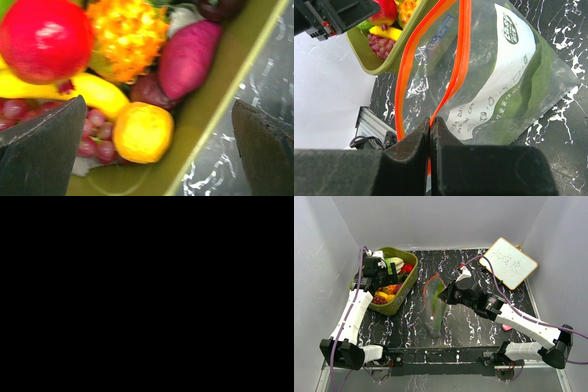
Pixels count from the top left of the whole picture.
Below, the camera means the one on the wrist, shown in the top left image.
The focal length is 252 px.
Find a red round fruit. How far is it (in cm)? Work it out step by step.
Position in the image: (44, 38)
Endpoints: (3, 58), (87, 16)
Apparent size = sqrt((87 - 3)^2 + (58 - 16)^2) = 94 px
True size ≈ 6.8 cm
Distance = focal length * true size / apparent size = 252 * 6.8 / 94 = 18.2 cm
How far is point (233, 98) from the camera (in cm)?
37.3
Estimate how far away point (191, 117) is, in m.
0.236
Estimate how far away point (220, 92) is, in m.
0.212
